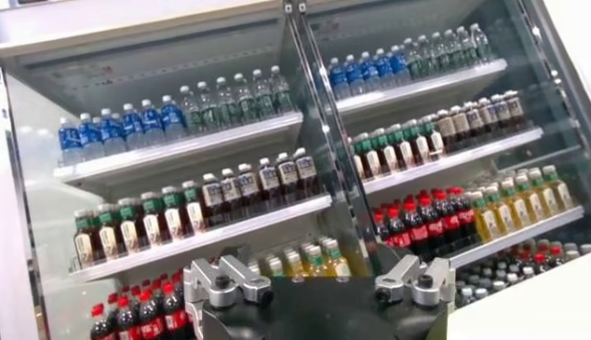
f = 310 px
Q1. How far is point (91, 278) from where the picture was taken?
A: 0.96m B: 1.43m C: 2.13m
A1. A

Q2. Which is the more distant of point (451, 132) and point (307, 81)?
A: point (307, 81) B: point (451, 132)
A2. B

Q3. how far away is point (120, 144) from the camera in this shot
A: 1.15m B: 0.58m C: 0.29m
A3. A

